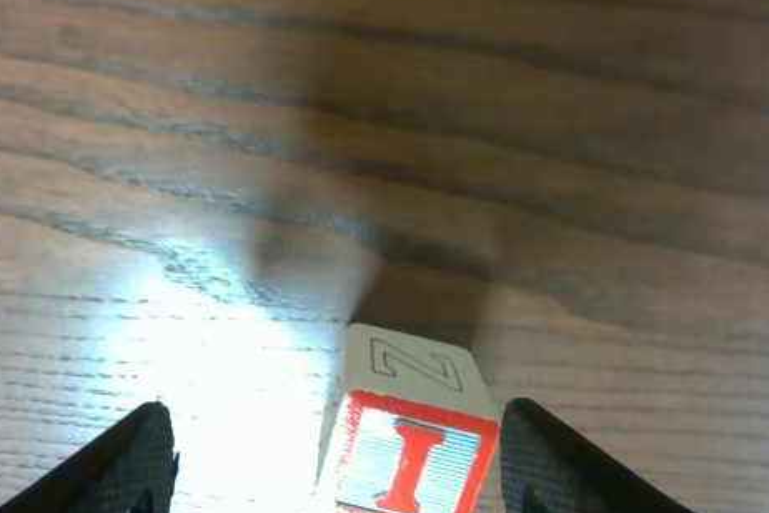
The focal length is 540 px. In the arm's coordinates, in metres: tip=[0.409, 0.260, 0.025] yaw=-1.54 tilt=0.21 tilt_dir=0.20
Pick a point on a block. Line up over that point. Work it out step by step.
Block: pixel (410, 415)
Where the gripper would land: (329, 429)
Error right in the image ~ 0.015 m
Error up in the image ~ 0.004 m
Image right, in the arm's axes = (cos(yaw), sin(yaw)) = (cos(-1.54), sin(-1.54)) = (0.031, -1.000)
Image up, in the arm's axes = (-sin(yaw), cos(yaw)) = (1.000, 0.031)
Move = error right * image right + error up * image up = 0.015 * (0.031, -1.000) + 0.004 * (1.000, 0.031) = (0.004, -0.015) m
New position = tip + move = (0.409, 0.260) + (0.004, -0.015) = (0.413, 0.245) m
Distance to move = sqrt(0.004**2 + (-0.015)**2) = 0.016 m
Already lined up (within 0.02 m)? 0.016 < 0.02, so yes
